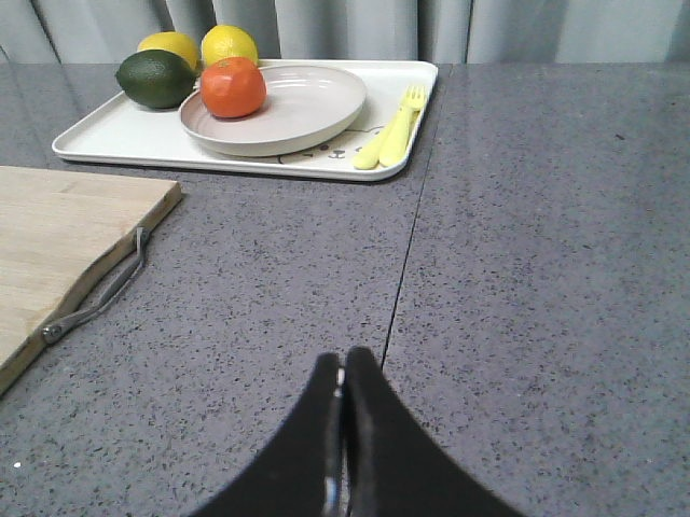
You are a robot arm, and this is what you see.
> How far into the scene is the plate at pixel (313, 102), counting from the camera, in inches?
It's about 24 inches away.
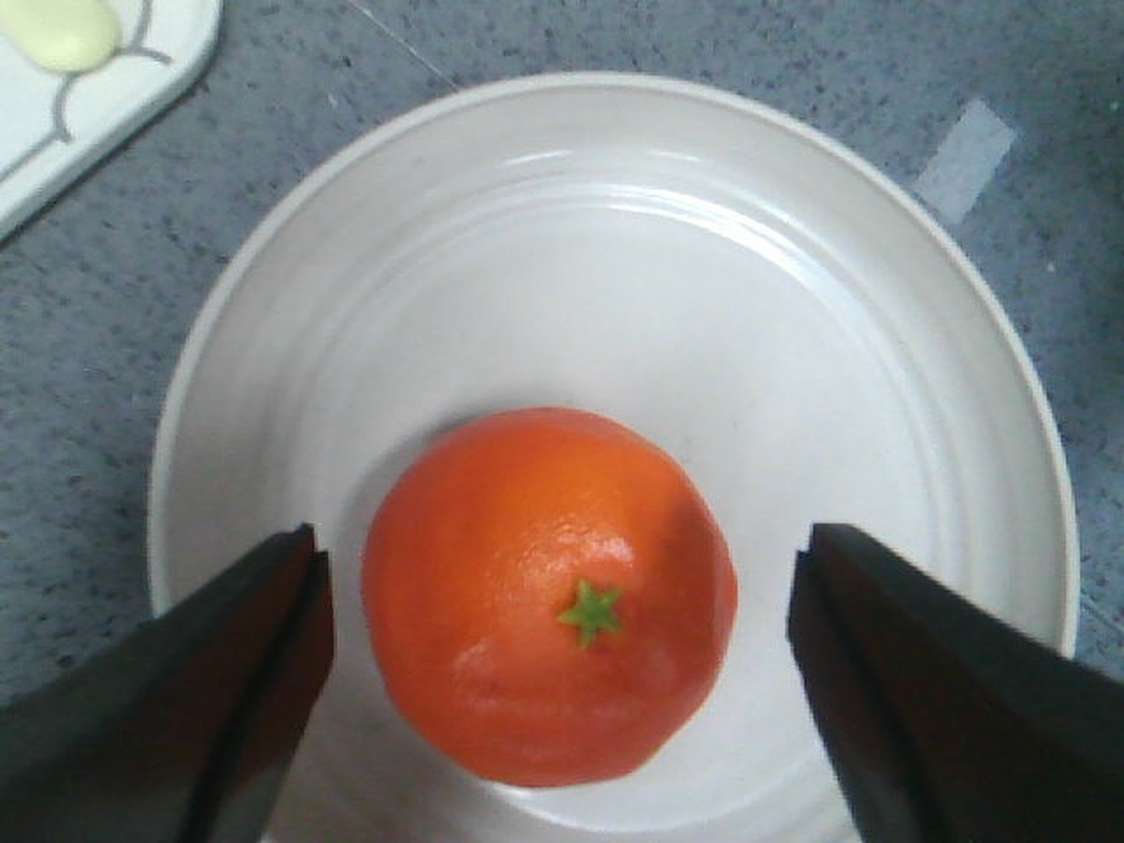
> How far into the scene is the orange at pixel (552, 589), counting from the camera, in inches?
It's about 6 inches away.
